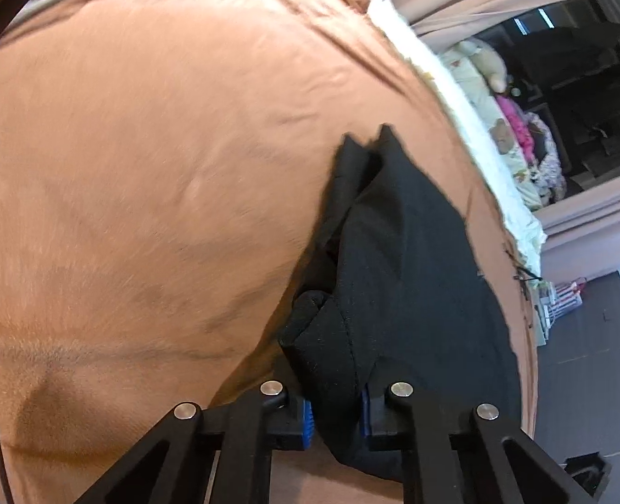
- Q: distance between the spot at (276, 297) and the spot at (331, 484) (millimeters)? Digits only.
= 134
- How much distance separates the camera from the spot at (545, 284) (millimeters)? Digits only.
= 1295
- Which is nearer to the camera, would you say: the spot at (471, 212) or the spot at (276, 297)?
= spot at (276, 297)
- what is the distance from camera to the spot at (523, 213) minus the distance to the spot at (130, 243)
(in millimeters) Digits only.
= 878
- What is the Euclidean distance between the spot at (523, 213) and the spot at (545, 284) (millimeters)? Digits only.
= 698
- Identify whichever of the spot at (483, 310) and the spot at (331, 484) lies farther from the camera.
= spot at (483, 310)
